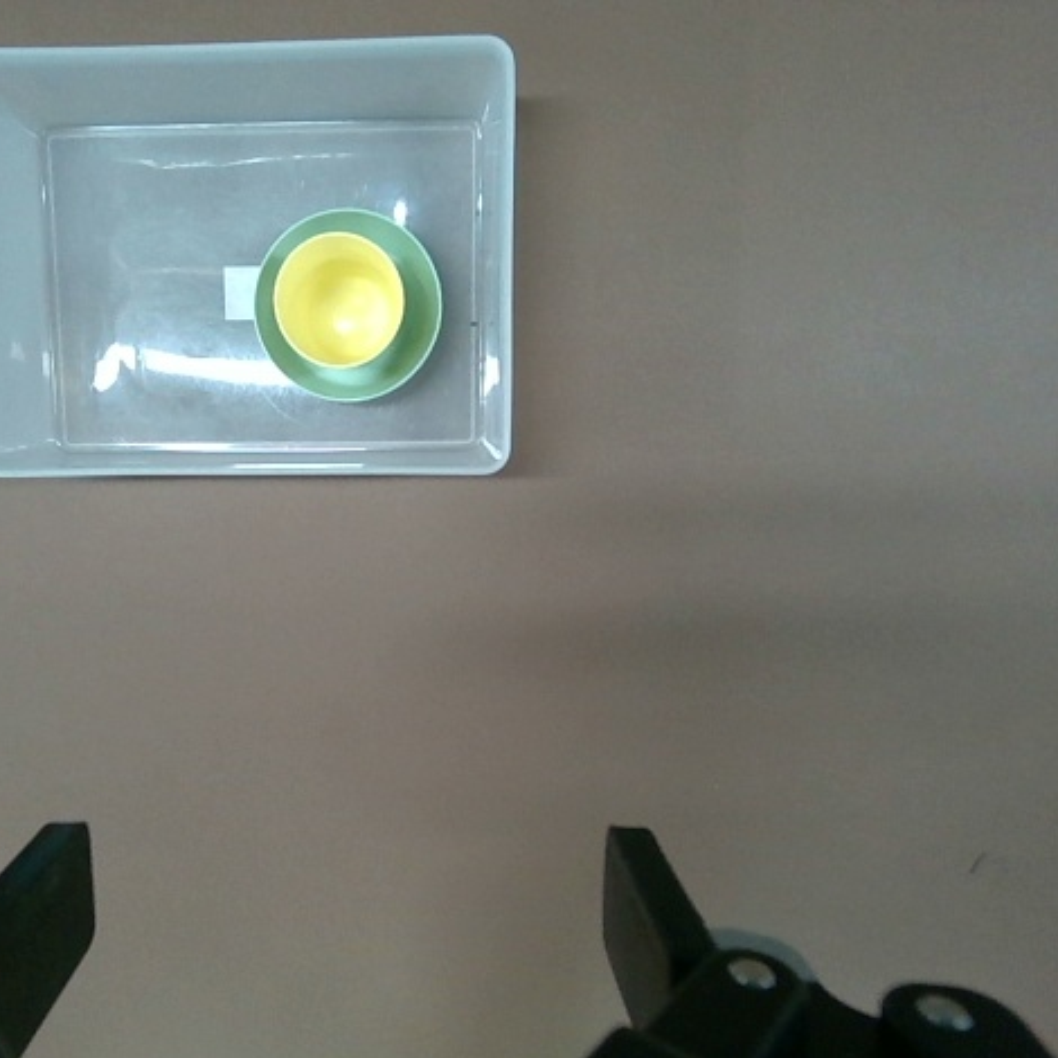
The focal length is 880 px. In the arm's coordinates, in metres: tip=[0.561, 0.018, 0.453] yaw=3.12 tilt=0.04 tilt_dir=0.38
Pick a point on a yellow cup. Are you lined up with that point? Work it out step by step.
Yellow cup: pixel (338, 298)
Where the gripper would land: (411, 571)
Gap right in the image ≈ -0.042 m
Gap up in the image ≈ 0.181 m
Image right, in the arm's axes = (cos(yaw), sin(yaw)) = (cos(3.12), sin(3.12)) = (-1.000, 0.022)
Image up, in the arm's axes = (-sin(yaw), cos(yaw)) = (-0.022, -1.000)
Move = gap right × image right + gap up × image up = -0.042 × (-1.000, 0.022) + 0.181 × (-0.022, -1.000) = (0.038, -0.182) m
Target = tip + move = (0.561, 0.018) + (0.038, -0.182) = (0.599, -0.164) m
Distance to move = √(0.038² + (-0.182)²) = 0.186 m
Lined up (within 0.02 m)? 0.186 ≥ 0.02, so no
